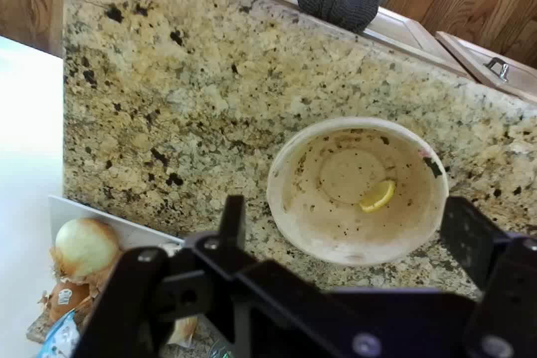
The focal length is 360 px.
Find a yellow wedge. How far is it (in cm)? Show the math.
Position in the image: (377, 196)
Endpoints: (362, 209), (395, 182)
Size in pixels = √((395 − 362)² + (209 − 182)²) = 43 px
Real size ≈ 5.5 cm
Depth = focal length × real size / size in pixels = 360 × 5.5 / 43 = 46.0 cm
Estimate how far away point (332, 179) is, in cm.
48.0
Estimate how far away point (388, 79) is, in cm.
41.4
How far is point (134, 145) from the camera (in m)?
0.529
